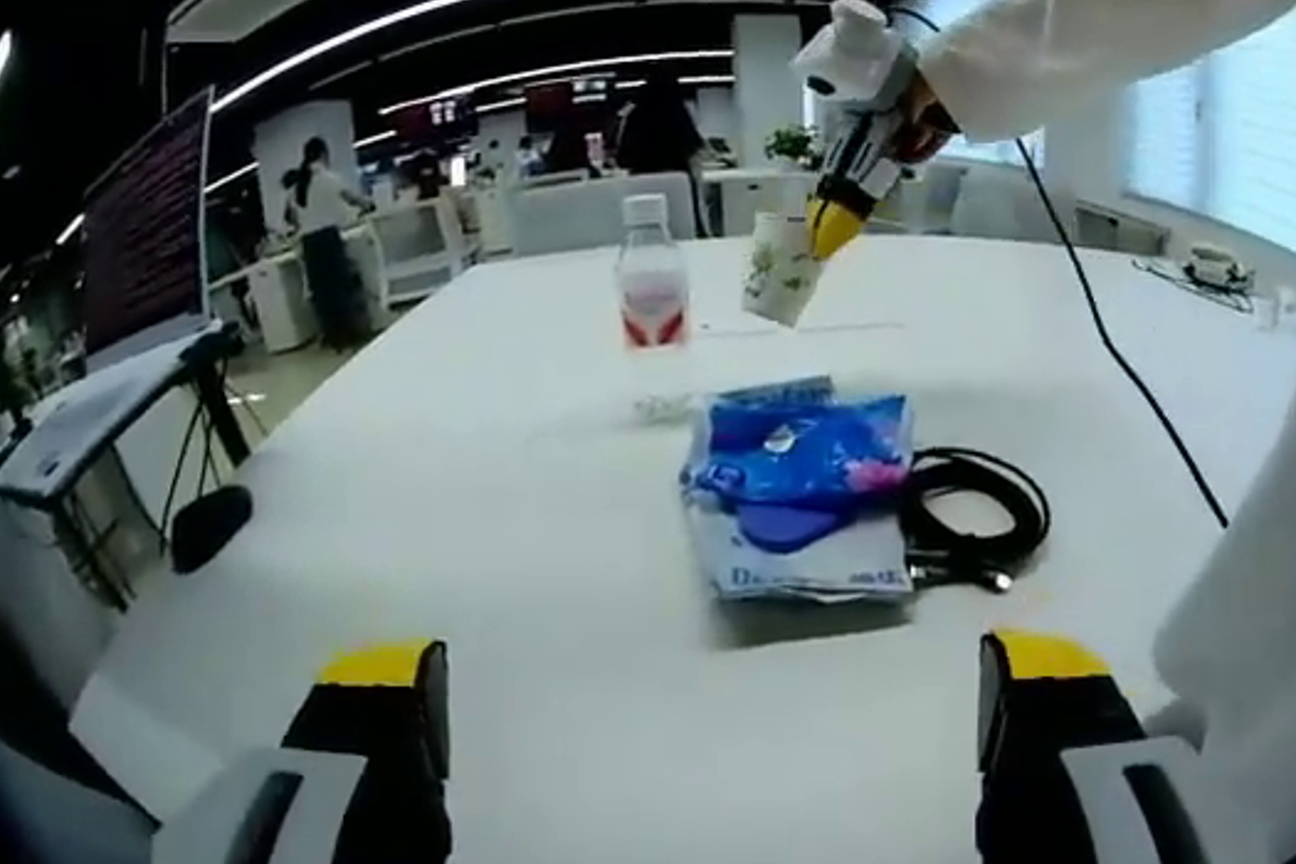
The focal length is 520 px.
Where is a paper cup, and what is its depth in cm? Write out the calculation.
Location: (783, 270)
Edge pixels: (748, 262), (818, 274)
Span in the image = sqrt((818 - 748)**2 + (274 - 262)**2) = 71 px
Actual span ~ 5.6 cm
Distance from the camera = focal length * actual span / span in the image = 520 * 5.6 / 71 = 41.0 cm
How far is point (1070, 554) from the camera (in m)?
0.257
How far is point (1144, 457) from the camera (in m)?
0.330
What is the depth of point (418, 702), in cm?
7.2
